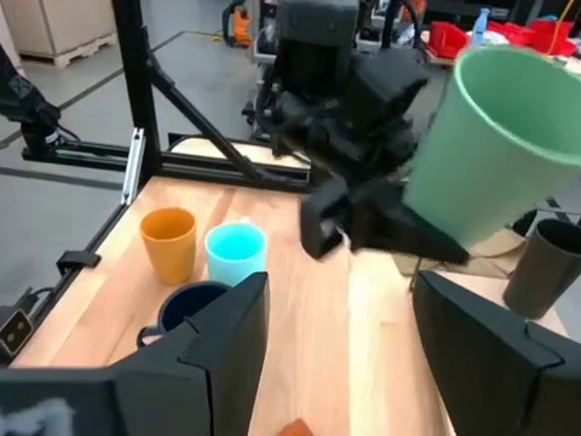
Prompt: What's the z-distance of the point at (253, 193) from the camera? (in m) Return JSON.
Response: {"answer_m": 0.814}

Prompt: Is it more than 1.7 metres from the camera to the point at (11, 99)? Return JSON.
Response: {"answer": false}

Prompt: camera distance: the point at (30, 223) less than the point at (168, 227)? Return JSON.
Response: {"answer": false}

